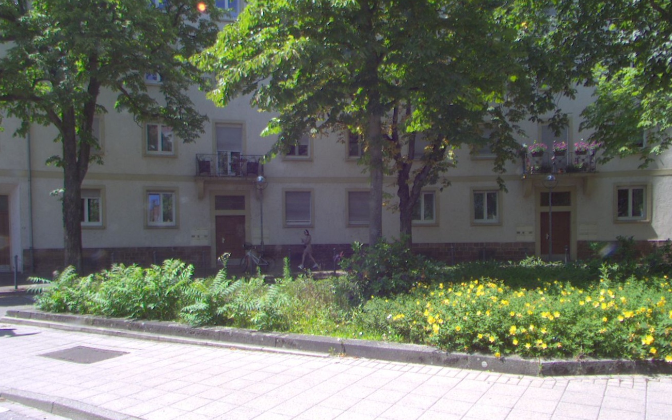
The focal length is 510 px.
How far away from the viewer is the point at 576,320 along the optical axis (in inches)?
203

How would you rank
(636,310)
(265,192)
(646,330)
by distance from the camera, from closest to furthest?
(646,330), (636,310), (265,192)

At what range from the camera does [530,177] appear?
76.2 ft

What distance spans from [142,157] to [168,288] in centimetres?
1477

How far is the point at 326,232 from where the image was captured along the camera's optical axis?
2416 centimetres

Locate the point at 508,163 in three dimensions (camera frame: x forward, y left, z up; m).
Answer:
(24.29, -8.17, 2.08)

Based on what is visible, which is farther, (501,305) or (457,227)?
(457,227)

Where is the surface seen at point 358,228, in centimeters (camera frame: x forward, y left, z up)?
(2432, -107, -84)

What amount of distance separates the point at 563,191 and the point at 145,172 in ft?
62.5

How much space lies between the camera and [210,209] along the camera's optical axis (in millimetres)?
23115

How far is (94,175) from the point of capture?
21534 mm

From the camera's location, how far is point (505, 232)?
24.1 m

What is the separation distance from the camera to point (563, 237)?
2393cm

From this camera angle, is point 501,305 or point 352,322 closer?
point 501,305

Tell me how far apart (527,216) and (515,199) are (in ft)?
3.04

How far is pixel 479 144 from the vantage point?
9.39m

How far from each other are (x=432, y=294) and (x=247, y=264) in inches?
599

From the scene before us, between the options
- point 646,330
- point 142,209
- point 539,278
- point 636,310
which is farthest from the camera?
point 142,209

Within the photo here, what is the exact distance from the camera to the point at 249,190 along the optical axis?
77.5 feet

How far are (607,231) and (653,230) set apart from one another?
1.87m

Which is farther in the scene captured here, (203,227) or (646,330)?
(203,227)

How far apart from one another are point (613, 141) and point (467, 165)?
6.66 m

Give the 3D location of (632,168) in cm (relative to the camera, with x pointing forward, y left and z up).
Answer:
(2316, -1334, 175)
